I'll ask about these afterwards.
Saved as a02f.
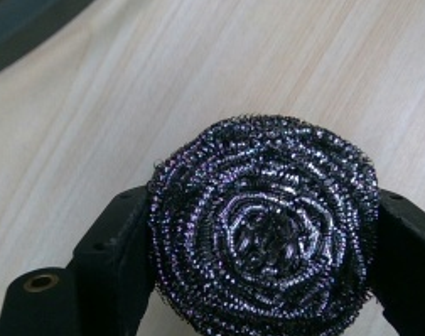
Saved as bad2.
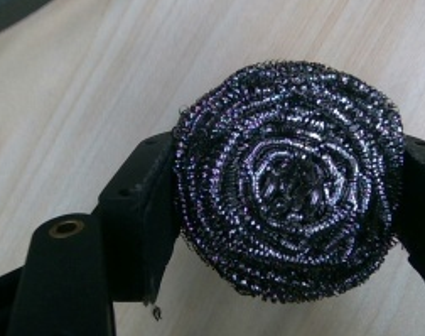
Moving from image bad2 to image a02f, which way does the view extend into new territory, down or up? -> up
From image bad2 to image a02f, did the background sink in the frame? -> yes
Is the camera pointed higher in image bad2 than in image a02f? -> no
